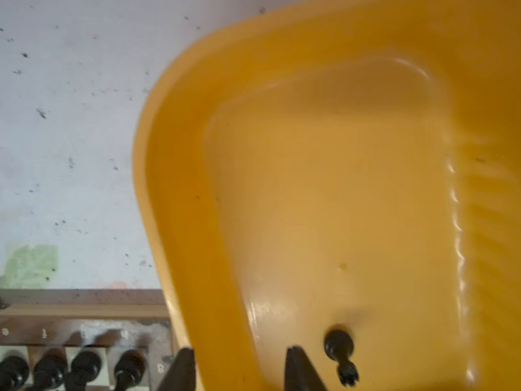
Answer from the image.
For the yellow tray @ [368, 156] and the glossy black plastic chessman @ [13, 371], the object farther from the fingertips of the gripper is the glossy black plastic chessman.
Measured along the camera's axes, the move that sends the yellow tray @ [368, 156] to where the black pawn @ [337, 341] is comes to 1 centimeter left, 10 centimeters down and 2 centimeters forward.
